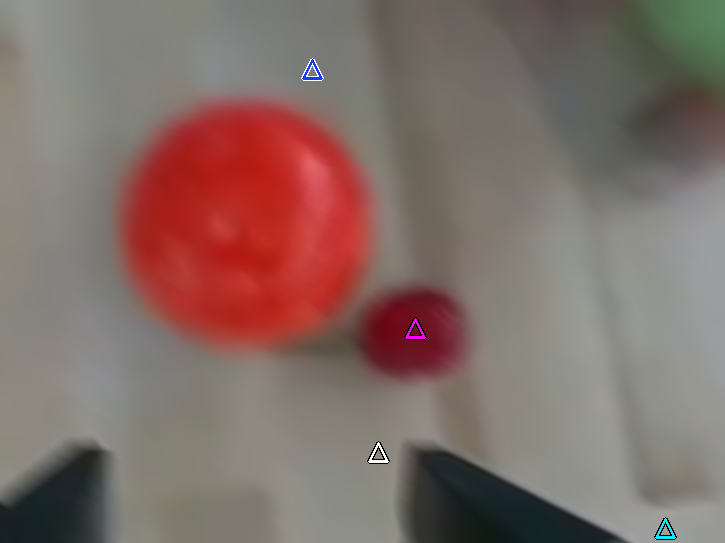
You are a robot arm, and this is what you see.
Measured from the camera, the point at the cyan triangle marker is 22.0 cm away.
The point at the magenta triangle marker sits 19.8 cm from the camera.
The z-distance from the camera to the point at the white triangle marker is 21.2 cm.
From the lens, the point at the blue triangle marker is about 22.1 cm away.
